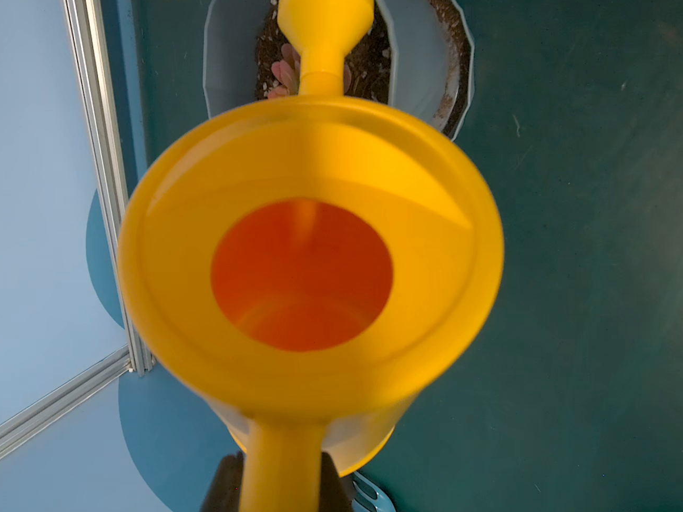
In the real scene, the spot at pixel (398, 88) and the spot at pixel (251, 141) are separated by 4.3 inches, point to point.
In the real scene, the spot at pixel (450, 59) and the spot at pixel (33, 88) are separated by 17.2 inches, point to point.
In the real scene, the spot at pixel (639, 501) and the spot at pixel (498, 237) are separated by 15.4 inches, point to point.
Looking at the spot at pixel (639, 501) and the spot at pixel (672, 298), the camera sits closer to the spot at pixel (672, 298).
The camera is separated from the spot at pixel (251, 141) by 3.4 inches.
